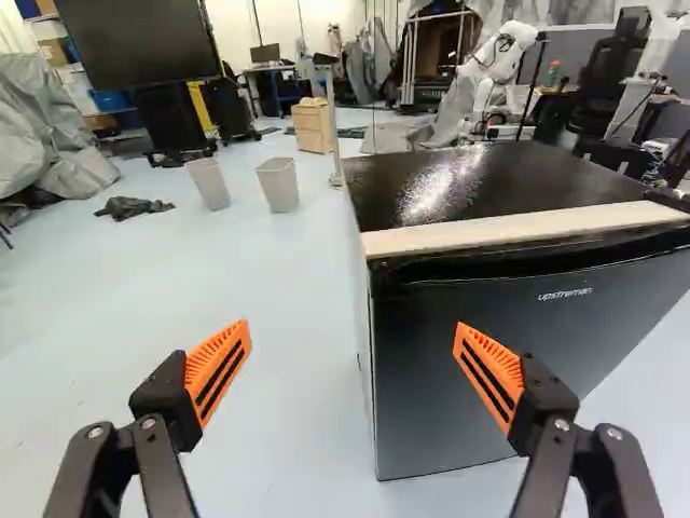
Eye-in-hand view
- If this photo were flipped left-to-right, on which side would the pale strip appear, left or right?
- Left.
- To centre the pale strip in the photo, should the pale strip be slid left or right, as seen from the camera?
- Left.
